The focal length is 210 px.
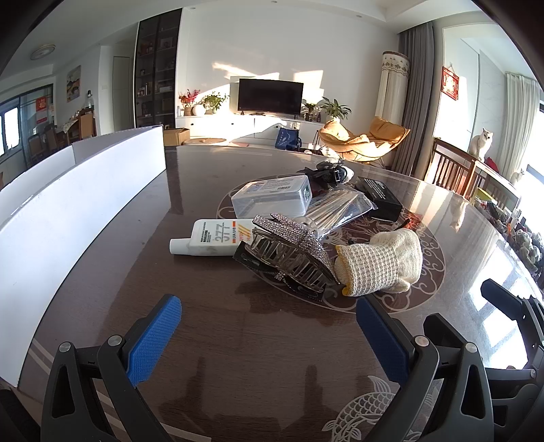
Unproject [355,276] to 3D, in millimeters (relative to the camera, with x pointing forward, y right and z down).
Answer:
(146, 67, 31)

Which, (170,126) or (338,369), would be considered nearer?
(338,369)

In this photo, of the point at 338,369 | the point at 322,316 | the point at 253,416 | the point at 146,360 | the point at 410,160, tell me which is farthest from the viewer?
the point at 410,160

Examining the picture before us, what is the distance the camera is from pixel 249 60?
213.3 centimetres

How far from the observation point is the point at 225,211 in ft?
0.941

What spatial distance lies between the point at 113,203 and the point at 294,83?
2896 mm

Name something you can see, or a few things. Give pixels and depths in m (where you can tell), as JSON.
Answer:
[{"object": "clear plastic box", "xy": [272, 197]}, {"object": "white container", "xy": [78, 211]}, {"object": "white sunscreen tube", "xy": [211, 236], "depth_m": 0.204}]

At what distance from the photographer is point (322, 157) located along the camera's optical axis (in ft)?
1.786

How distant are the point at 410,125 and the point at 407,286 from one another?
272.7cm

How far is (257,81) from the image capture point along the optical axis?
2276mm

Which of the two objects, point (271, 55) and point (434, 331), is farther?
point (271, 55)

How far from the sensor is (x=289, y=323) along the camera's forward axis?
0.157 meters

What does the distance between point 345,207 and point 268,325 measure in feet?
0.548

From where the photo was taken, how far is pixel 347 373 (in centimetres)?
12.1

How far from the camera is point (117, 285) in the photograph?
0.170 meters

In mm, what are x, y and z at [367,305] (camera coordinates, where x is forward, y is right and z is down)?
(85, 46, 32)

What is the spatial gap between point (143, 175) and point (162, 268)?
0.703 ft

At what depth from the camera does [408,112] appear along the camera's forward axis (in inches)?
72.65
